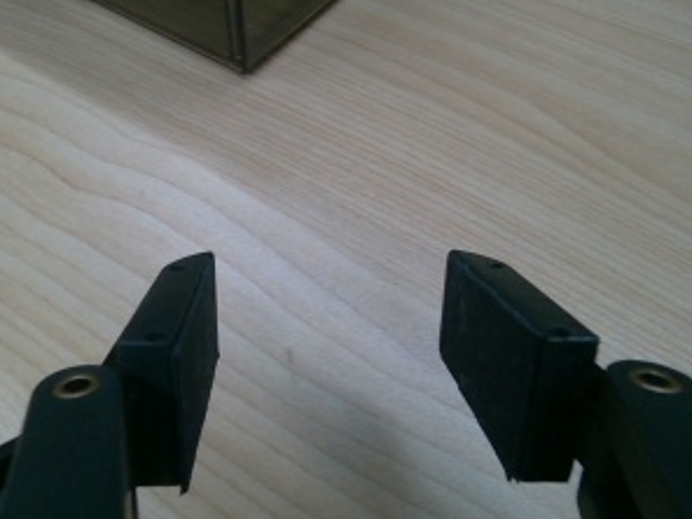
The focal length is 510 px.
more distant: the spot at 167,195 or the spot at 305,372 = spot at 167,195
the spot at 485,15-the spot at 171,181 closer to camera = spot at 171,181
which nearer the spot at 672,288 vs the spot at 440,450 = spot at 440,450
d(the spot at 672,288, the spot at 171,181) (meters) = 0.161
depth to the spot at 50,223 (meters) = 0.155
